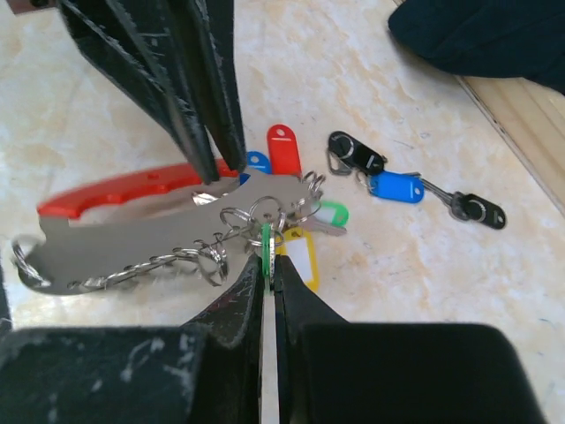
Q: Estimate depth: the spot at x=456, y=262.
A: Roughly 27.4cm.
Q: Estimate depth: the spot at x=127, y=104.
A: Roughly 22.6cm.
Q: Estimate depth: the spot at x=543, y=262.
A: Roughly 30.1cm.
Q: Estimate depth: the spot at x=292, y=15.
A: Roughly 28.5cm.
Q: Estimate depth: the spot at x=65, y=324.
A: Roughly 18.8cm.
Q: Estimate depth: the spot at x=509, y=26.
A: Roughly 25.2cm.
